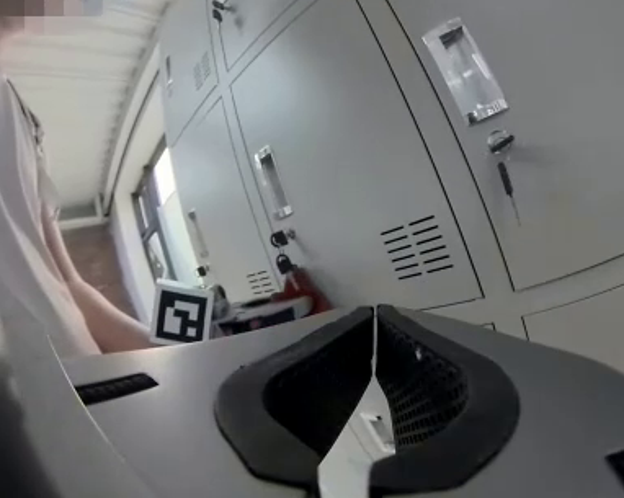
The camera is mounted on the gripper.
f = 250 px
Hey, which is nearer the camera, the spot at column 423, row 338 or the spot at column 574, row 343? Use a full sentence.
Looking at the spot at column 423, row 338 and the spot at column 574, row 343, the camera sits closer to the spot at column 423, row 338.
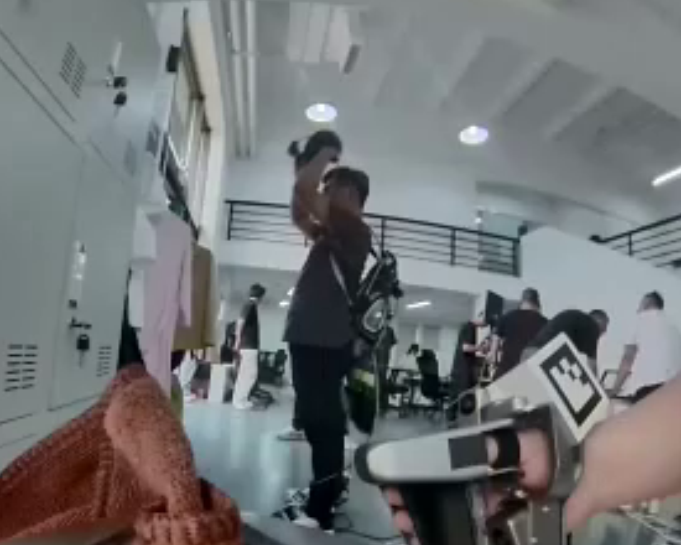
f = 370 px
Hey, which is nearer the camera, the spot at column 511, row 219 or the spot at column 144, row 68? Use a full sentence.
Looking at the spot at column 511, row 219 and the spot at column 144, row 68, the camera sits closer to the spot at column 144, row 68.
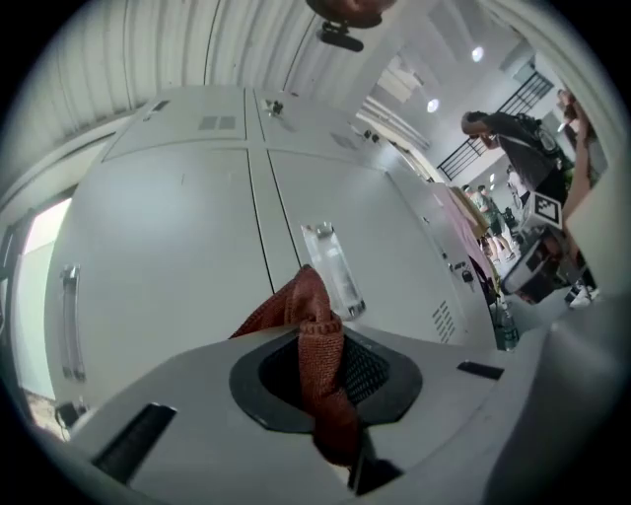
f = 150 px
Hey, which is nearer the camera, the spot at column 325, row 193 or the spot at column 237, row 207? Use a full sentence.
Looking at the spot at column 325, row 193 and the spot at column 237, row 207, the camera sits closer to the spot at column 237, row 207.
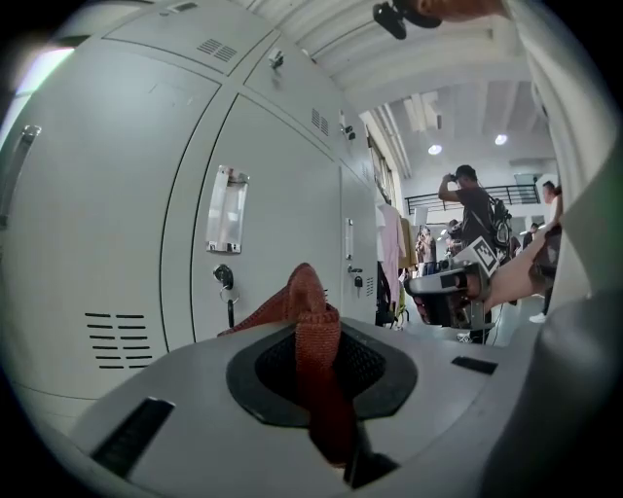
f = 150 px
Hey, which is nearer the camera, the spot at column 444, row 207 or the spot at column 225, row 194? Use a full sentence.
Looking at the spot at column 444, row 207 and the spot at column 225, row 194, the camera sits closer to the spot at column 225, row 194.
